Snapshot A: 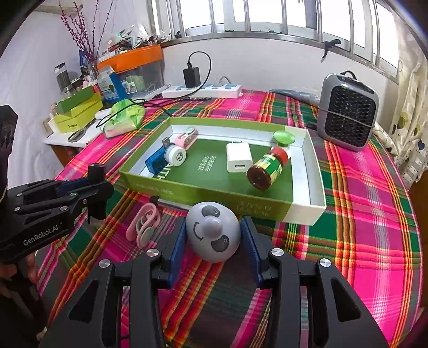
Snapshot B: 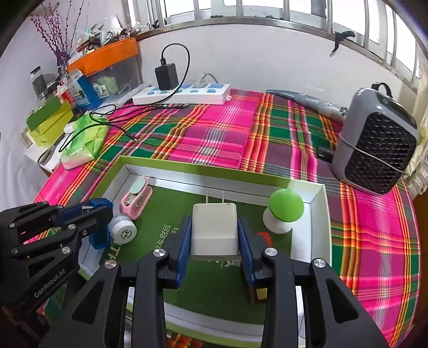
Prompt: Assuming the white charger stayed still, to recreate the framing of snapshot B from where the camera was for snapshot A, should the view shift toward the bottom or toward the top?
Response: toward the top

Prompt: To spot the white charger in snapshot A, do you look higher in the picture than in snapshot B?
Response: yes

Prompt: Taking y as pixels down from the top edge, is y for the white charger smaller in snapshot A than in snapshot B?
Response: yes

